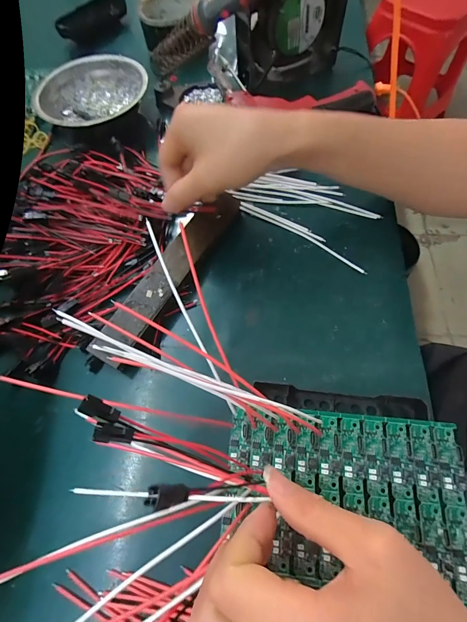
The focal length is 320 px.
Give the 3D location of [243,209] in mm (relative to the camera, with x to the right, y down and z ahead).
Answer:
(10, -101, 318)

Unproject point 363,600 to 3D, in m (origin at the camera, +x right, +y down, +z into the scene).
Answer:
(0.048, 0.106, 0.118)

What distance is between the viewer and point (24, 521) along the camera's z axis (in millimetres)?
241

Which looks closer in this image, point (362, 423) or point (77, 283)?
point (362, 423)

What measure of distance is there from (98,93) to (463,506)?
1.779ft

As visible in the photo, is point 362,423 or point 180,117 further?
point 180,117

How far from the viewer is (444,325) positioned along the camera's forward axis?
1.144 meters

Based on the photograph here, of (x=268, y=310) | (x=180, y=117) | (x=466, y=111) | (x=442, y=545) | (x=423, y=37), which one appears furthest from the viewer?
(x=466, y=111)

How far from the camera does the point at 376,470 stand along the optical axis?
0.638 ft

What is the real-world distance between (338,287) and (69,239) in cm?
24.4

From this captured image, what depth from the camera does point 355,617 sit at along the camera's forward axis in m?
0.114

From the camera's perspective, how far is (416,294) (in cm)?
110.8

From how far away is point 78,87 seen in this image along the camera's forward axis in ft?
1.332

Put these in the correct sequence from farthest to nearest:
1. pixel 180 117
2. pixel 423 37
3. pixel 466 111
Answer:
pixel 466 111 → pixel 423 37 → pixel 180 117

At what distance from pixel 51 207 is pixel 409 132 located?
0.310m

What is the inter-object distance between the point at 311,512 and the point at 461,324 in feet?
4.213

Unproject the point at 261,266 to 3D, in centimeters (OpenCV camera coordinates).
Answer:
(2.6, -4.1, 29.3)

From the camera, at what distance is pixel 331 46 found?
0.393 m

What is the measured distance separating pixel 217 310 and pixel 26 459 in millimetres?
199

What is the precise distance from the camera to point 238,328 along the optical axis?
26.4 centimetres

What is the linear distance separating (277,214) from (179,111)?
0.413 feet

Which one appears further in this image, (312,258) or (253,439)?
(312,258)

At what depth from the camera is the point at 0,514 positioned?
0.788ft
